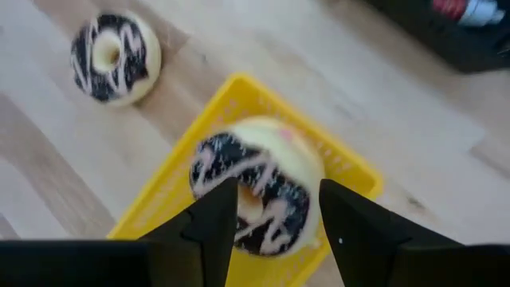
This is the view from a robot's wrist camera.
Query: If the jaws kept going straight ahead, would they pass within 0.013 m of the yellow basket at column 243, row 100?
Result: no
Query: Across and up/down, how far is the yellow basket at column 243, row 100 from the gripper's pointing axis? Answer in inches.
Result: left by 1 in, up by 1 in
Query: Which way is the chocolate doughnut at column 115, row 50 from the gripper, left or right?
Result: left
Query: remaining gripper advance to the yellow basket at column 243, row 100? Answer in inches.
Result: 3 in
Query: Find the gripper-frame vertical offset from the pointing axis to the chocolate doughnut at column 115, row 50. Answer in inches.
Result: up by 2 in
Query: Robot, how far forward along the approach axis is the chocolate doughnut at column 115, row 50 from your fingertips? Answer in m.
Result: 0.14 m
